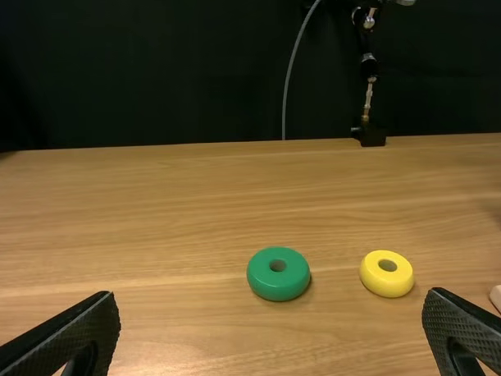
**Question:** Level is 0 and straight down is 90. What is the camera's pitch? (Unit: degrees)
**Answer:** 29 deg

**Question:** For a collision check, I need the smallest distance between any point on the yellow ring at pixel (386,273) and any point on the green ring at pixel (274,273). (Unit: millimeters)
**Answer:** 47 mm

